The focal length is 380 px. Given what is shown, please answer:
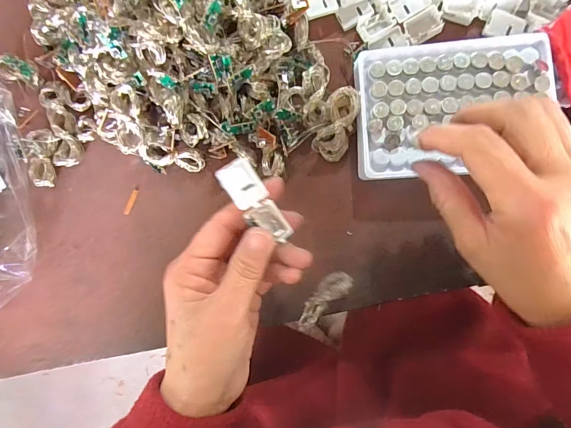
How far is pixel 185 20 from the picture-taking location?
10.34 inches

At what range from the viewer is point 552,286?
0.196m

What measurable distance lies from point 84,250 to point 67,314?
5.6 centimetres

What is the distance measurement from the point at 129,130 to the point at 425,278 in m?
0.257

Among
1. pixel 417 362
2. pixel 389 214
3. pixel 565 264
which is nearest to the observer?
pixel 565 264

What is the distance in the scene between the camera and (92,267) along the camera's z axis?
0.323 metres

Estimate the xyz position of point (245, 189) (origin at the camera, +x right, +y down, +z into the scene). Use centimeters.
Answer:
(-2.4, -1.5, 23.2)

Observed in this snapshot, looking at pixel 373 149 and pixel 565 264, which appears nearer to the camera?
pixel 565 264

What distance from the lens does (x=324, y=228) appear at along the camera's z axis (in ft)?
1.002

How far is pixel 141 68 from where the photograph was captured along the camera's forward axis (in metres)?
0.289

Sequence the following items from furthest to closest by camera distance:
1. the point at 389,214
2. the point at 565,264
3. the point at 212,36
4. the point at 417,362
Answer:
the point at 417,362
the point at 389,214
the point at 212,36
the point at 565,264

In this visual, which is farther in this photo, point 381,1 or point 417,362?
point 417,362

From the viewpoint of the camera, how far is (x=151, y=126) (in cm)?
30.9

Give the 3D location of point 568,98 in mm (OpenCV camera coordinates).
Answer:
(199, -81, 279)

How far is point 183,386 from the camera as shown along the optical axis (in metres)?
0.217

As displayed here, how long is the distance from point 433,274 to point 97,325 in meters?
0.275

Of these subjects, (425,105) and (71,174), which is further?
(71,174)

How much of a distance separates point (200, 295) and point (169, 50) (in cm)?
19.0

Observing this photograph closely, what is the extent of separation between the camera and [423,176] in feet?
0.771

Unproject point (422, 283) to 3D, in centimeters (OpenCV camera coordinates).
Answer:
(10.3, 5.2, 29.3)

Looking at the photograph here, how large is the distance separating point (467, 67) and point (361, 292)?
179 millimetres

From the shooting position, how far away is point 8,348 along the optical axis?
0.320 m

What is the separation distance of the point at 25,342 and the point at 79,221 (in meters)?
0.113
